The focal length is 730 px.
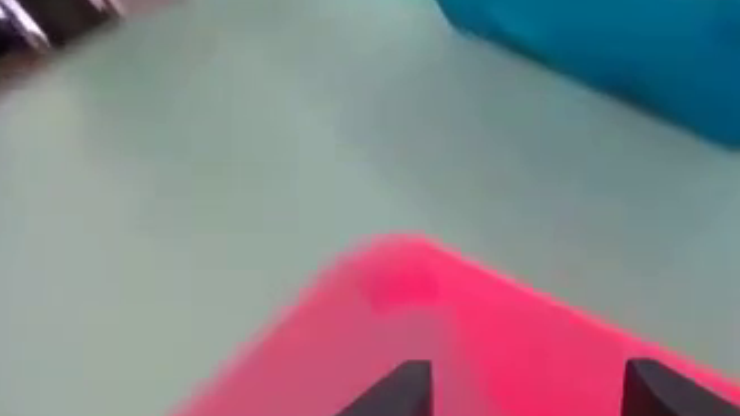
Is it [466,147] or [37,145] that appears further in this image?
[37,145]

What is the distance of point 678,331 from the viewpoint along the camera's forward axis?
0.654 ft

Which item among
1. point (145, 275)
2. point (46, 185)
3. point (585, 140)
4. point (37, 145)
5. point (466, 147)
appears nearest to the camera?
point (585, 140)

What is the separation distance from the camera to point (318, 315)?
19.0cm

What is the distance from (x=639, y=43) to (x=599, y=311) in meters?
0.099

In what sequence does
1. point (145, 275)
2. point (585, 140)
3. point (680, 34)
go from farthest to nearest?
1. point (145, 275)
2. point (585, 140)
3. point (680, 34)

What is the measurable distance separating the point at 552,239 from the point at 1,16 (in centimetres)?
55.5

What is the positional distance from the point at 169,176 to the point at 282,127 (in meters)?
0.068

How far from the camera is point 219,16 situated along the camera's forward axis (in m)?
0.600

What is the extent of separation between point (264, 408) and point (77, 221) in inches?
10.81

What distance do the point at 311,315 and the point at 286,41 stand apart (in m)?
0.337

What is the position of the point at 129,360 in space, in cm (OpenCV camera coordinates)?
(-9.6, 6.2, 30.8)

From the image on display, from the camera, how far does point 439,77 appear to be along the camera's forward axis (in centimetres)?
37.2

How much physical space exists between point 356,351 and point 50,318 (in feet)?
0.728

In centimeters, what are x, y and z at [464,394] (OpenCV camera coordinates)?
(2.7, 5.3, 20.3)

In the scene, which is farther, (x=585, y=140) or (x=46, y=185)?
(x=46, y=185)

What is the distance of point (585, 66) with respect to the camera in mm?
302

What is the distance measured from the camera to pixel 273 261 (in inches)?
12.40

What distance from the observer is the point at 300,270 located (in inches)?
11.91

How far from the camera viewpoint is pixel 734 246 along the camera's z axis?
213 mm

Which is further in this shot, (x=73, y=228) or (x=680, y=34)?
(x=73, y=228)

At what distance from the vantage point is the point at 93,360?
0.320m

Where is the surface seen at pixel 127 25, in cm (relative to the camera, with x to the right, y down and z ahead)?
(-20.8, -15.6, 69.6)
